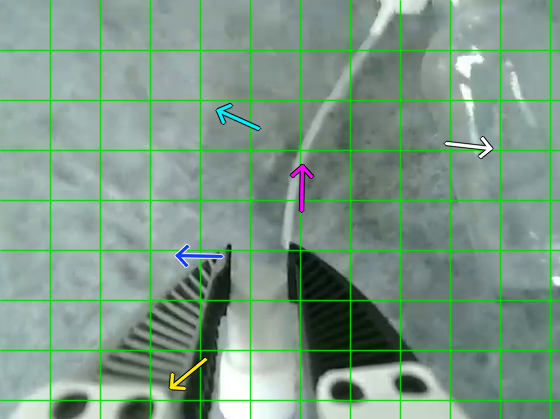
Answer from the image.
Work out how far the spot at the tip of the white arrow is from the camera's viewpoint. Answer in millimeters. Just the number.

158

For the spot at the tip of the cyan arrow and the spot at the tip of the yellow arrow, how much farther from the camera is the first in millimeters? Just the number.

92

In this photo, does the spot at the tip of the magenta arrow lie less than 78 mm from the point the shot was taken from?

Nope.

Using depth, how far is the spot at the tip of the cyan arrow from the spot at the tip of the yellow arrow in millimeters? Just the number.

121

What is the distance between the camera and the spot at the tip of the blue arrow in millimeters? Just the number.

177

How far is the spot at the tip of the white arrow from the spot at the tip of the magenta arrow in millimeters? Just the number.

75

